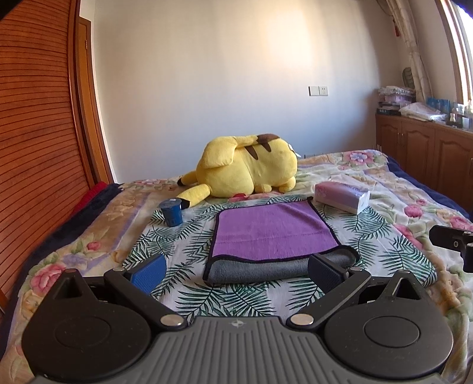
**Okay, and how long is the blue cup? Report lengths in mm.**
80

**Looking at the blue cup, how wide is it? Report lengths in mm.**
52

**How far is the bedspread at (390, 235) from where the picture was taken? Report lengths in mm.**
432

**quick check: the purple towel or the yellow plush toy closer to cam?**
purple towel

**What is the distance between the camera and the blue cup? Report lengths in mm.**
581

